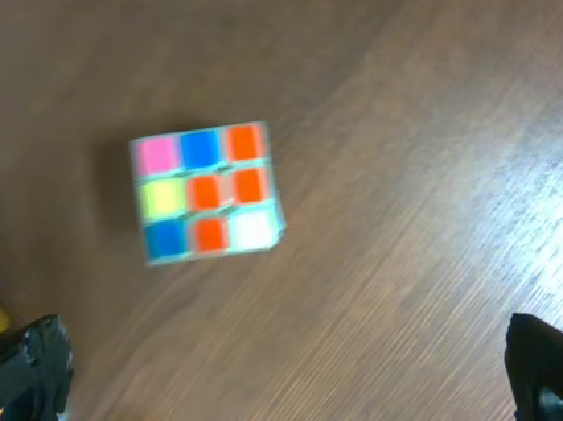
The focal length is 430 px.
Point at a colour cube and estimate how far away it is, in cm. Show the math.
Location: (210, 215)
Endpoints: (138, 202), (273, 183)
Size in the image = √((273 − 138)² + (202 − 183)²) = 136 px
Actual size ≈ 5.9 cm
Distance = focal length × actual size / size in the image = 430 × 5.9 / 136 = 18.7 cm
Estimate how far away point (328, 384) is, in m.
0.243
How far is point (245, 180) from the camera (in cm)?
18.6
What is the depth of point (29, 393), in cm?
8.1
